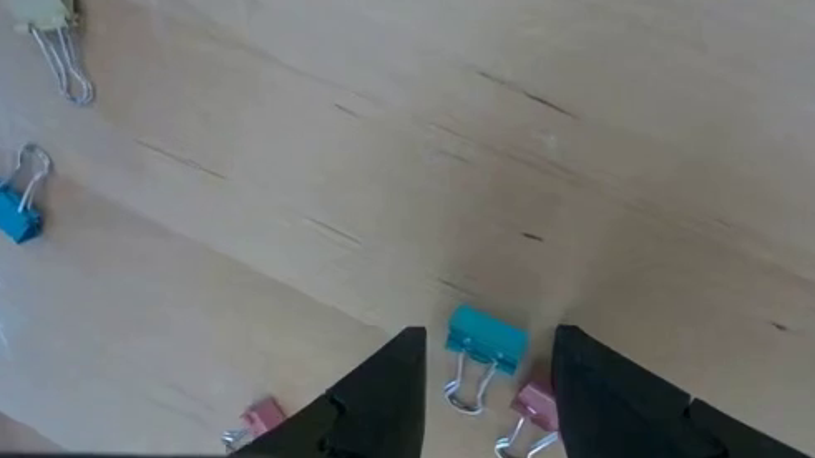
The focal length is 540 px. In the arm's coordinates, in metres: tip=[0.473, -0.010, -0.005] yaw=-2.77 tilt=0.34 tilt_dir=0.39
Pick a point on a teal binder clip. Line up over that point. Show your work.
Teal binder clip: pixel (485, 344)
Spot straight below the gripper: (492, 351)
Gap right in the image ≈ 0.001 m
Gap up in the image ≈ 0.006 m
Image right, in the arm's axes = (cos(yaw), sin(yaw)) = (cos(-2.77), sin(-2.77)) = (-0.932, -0.363)
Image up, in the arm's axes = (-sin(yaw), cos(yaw)) = (0.363, -0.932)
Move = gap right × image right + gap up × image up = 0.001 × (-0.932, -0.363) + 0.006 × (0.363, -0.932) = (0.001, -0.006) m
Target = tip + move = (0.473, -0.010) + (0.001, -0.006) = (0.474, -0.016) m
Distance to move = √(0.001² + (-0.006)²) = 0.006 m
Lined up before the move (within 0.02 m)? 0.006 < 0.02, so yes
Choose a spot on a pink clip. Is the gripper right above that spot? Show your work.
Pink clip: pixel (530, 410)
Spot straight below the gripper: (492, 351)
Gap right in the image ≈ 0.009 m
Gap up in the image ≈ -0.009 m
Image right, in the arm's axes = (cos(yaw), sin(yaw)) = (cos(-2.77), sin(-2.77)) = (-0.932, -0.363)
Image up, in the arm's axes = (-sin(yaw), cos(yaw)) = (0.363, -0.932)
Move = gap right × image right + gap up × image up = 0.009 × (-0.932, -0.363) + (-0.009) × (0.363, -0.932) = (-0.012, 0.005) m
Target = tip + move = (0.473, -0.010) + (-0.012, 0.005) = (0.461, -0.005) m
Distance to move = √((-0.012)² + 0.005²) = 0.013 m
Lined up (within 0.02 m)? 0.013 < 0.02, so yes
